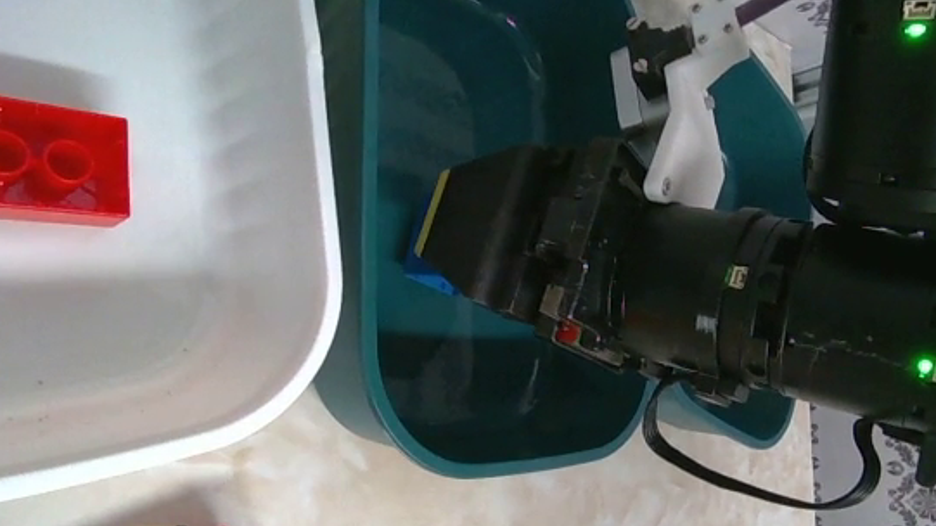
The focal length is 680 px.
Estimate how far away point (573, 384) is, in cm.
35.2
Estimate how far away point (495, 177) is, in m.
0.238
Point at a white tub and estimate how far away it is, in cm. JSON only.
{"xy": [151, 338], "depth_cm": 23.3}
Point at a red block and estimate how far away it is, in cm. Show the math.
Pixel: (52, 160)
Edge pixels: (50, 219), (58, 107)
Span in the image = √((58 - 50)² + (219 - 107)²) = 112 px
True span ≈ 3.3 cm
Distance = focal length · true span / span in the image = 680 · 3.3 / 112 = 20.0 cm
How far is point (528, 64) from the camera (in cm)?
37.5
